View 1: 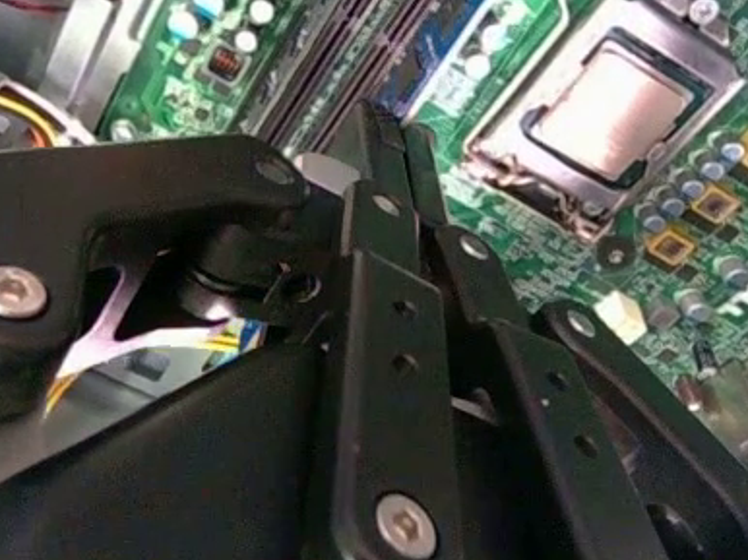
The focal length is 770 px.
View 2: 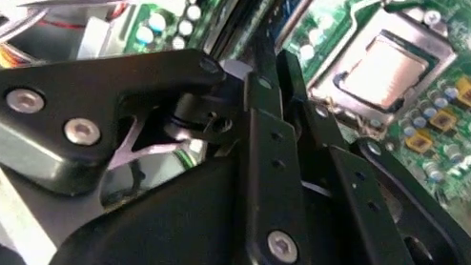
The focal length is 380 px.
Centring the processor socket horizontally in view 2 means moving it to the left.
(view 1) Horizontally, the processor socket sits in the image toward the right.
